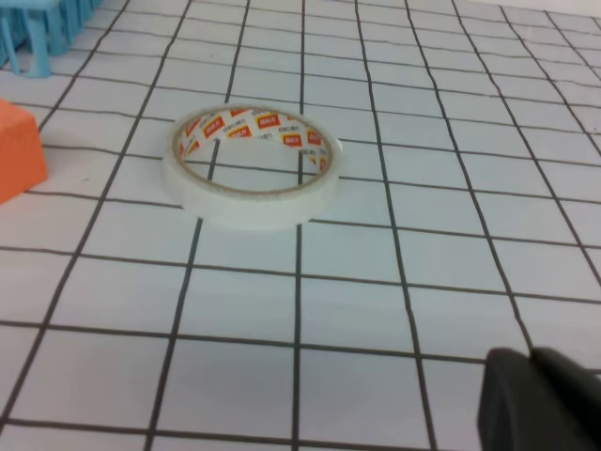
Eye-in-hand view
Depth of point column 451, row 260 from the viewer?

around 26.7 centimeters

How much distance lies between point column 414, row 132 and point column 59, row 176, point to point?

around 20.6 centimeters

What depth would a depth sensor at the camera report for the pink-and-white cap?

pink-and-white cap not visible

